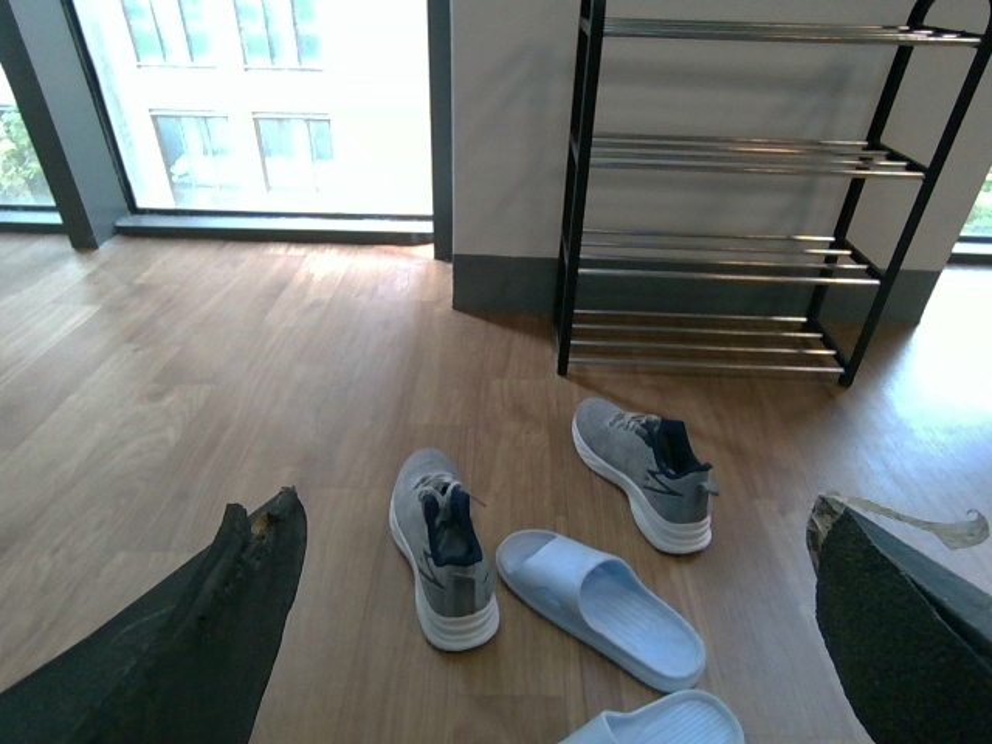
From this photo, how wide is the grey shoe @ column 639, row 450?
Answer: 101 mm
